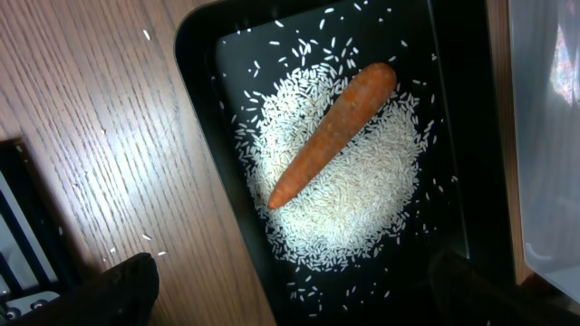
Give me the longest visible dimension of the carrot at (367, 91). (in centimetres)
Probably 13 centimetres.
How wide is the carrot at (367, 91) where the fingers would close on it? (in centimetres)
2 centimetres, roughly.
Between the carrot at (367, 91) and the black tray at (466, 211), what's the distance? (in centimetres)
Best guess: 14 centimetres.
